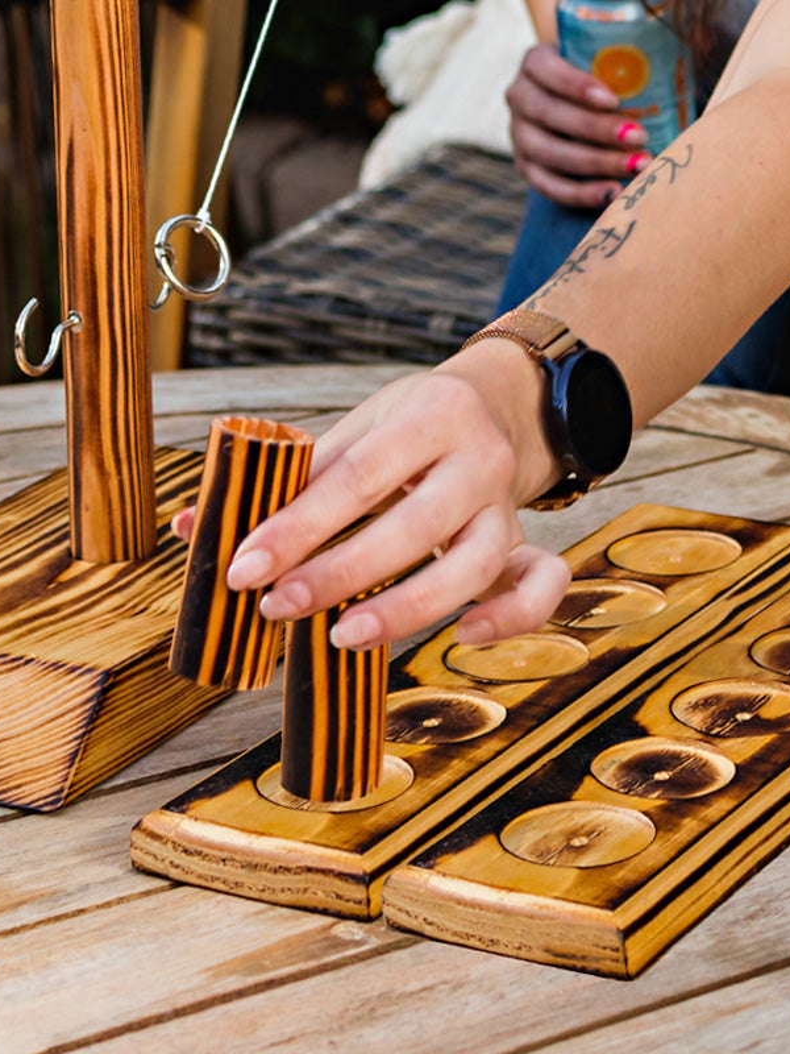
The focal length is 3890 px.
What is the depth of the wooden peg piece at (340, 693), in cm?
107.6
